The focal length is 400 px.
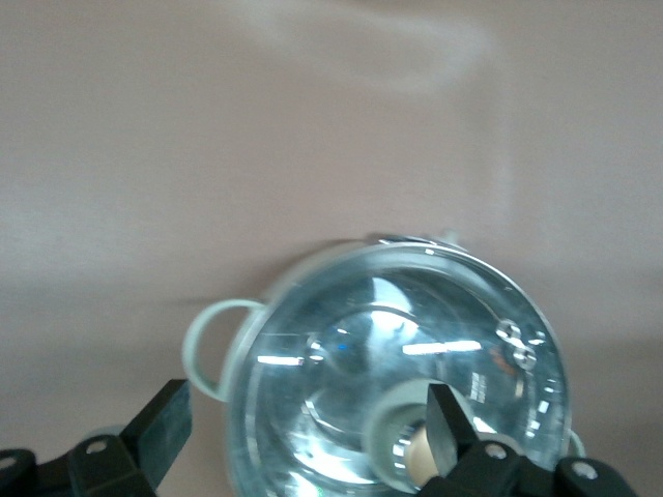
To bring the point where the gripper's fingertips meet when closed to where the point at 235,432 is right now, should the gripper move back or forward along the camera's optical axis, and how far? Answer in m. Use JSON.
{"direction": "forward", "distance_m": 0.095}

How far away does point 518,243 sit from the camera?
429 mm

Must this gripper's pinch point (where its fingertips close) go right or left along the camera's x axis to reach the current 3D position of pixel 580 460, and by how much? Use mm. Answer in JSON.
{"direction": "right", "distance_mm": 72}

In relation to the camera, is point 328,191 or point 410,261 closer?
point 410,261

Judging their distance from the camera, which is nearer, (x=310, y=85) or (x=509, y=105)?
(x=310, y=85)

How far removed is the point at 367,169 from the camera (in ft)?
1.34

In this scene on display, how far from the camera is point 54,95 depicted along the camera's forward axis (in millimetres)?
373

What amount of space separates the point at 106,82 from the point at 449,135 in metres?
0.34

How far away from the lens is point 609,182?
17.47 inches

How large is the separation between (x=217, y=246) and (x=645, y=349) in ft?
1.57

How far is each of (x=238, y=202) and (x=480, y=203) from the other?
250 mm

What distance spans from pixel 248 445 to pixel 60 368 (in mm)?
224

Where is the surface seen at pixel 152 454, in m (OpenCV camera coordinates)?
(-0.055, 0.060, 0.119)

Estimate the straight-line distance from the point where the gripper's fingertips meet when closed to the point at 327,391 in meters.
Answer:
0.16

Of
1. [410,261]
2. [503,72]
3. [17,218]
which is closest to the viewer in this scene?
[410,261]

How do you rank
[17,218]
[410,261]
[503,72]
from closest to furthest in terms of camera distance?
[410,261] → [17,218] → [503,72]

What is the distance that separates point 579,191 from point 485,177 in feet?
0.36

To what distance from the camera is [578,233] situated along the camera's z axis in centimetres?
43.8

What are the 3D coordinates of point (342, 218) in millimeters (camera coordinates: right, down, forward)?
(8, -34, 406)

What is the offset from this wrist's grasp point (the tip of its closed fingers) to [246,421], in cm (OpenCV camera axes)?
(-4.9, 5.0, 10.1)

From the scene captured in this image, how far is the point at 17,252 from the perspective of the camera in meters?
0.37

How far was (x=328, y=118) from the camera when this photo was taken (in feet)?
1.33

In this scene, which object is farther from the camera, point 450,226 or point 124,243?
point 450,226

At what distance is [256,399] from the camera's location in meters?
0.27

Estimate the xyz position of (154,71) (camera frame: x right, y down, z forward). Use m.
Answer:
(-0.174, -0.175, 0.385)

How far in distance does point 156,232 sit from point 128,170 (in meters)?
0.07

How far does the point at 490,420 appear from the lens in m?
0.30
